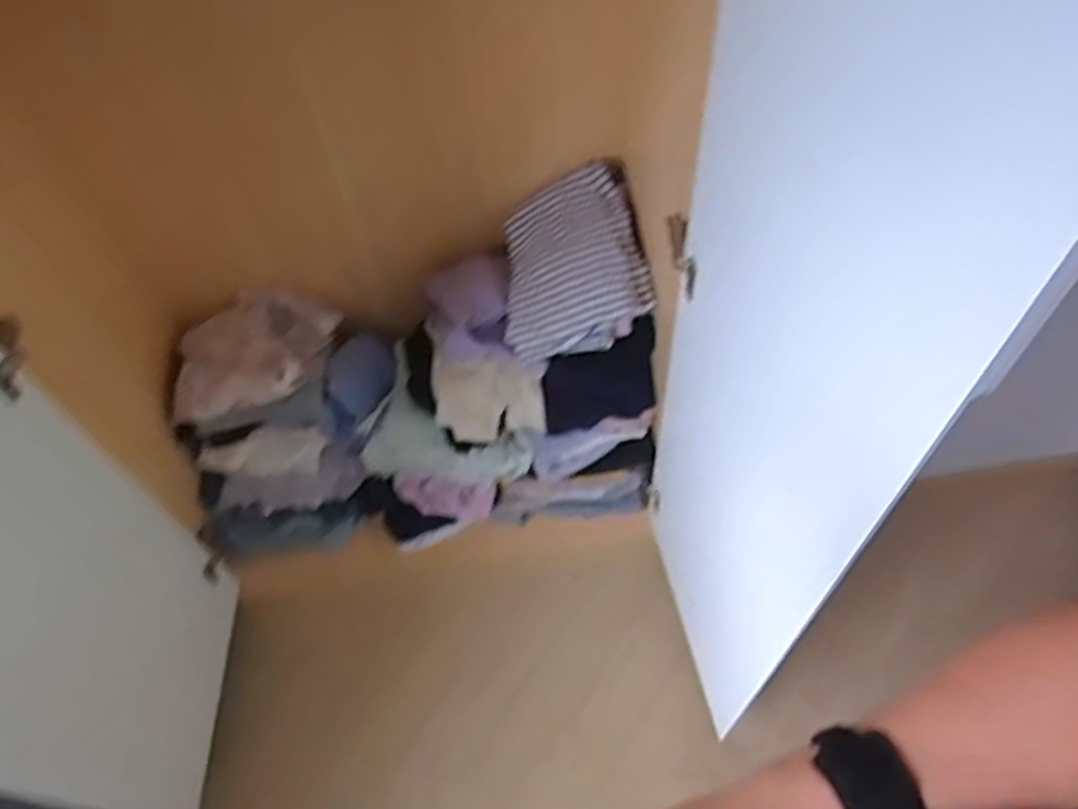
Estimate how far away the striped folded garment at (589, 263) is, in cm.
126.4
